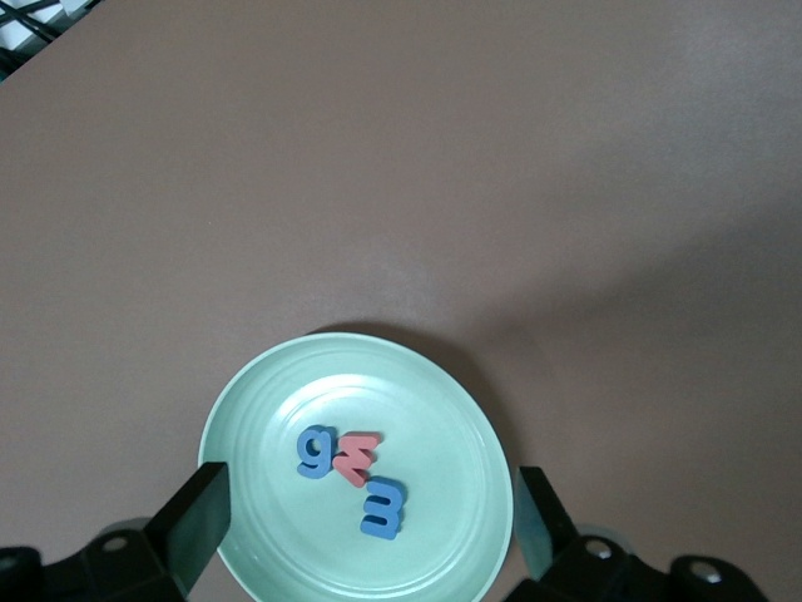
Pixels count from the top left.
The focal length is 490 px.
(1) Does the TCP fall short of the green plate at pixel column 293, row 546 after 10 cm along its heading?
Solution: Yes
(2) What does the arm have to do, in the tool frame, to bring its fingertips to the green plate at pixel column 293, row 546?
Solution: Left: 2.6 in, down: 4.5 in, forward: 6.1 in
